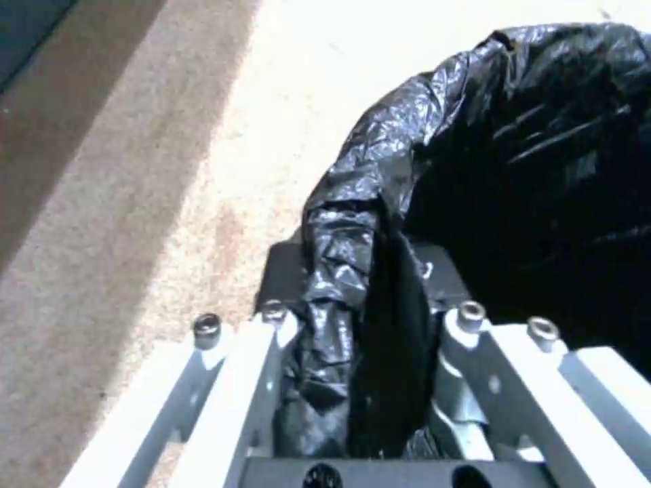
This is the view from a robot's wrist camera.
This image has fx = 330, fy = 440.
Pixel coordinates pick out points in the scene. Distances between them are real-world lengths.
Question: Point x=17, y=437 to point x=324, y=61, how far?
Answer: 46.3 cm

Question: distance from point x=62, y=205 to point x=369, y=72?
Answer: 40.7 cm

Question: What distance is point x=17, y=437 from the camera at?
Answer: 27.4 cm

